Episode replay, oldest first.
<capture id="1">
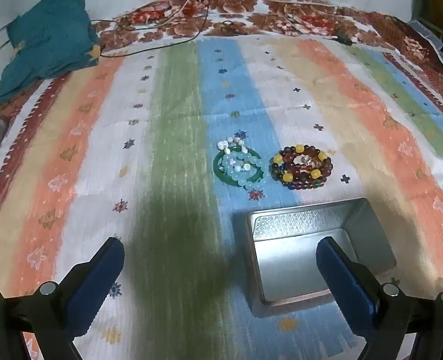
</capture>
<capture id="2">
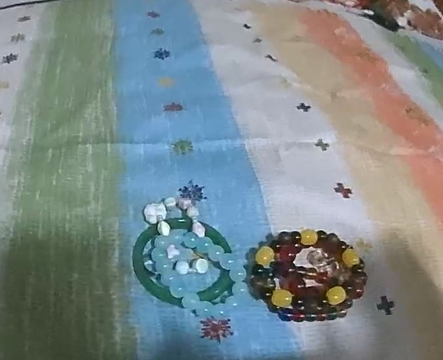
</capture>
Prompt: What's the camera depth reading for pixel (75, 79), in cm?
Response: The depth is 41.3 centimetres.

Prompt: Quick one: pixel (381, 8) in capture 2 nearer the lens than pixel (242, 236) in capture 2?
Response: no

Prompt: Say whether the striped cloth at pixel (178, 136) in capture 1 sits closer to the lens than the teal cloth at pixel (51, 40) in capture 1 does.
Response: yes

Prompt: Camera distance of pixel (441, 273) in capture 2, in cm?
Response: Maybe 32.5 centimetres.

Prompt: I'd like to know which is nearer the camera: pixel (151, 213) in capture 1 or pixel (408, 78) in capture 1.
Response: Pretty sure it's pixel (151, 213) in capture 1.

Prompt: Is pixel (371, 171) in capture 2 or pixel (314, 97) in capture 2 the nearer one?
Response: Pixel (371, 171) in capture 2 is the nearer one.

